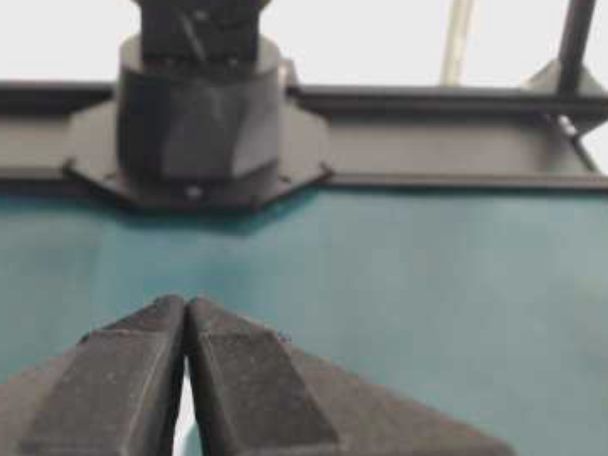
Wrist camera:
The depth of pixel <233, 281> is 70 centimeters.
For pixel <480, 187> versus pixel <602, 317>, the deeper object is pixel <480, 187>.
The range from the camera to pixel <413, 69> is 141 centimeters.
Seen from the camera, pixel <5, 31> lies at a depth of 130 centimeters.
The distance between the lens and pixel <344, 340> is 65 centimeters.
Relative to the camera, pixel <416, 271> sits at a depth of 72 centimeters.
